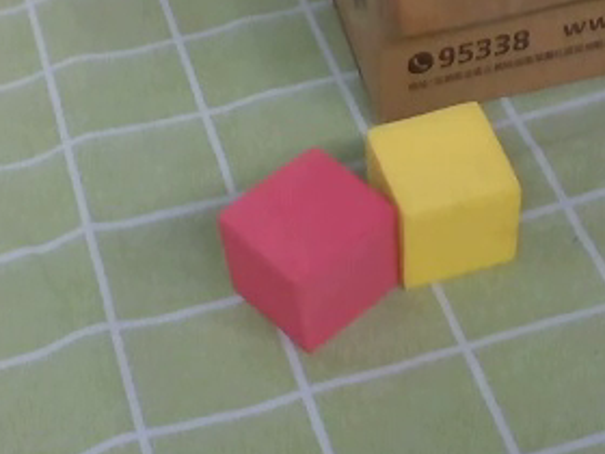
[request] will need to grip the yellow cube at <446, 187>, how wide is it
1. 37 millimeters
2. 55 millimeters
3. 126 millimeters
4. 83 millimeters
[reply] 1
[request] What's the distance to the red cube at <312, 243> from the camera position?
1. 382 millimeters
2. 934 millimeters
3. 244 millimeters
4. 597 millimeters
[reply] 1
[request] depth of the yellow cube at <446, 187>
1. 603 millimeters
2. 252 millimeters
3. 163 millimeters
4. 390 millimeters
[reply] 4
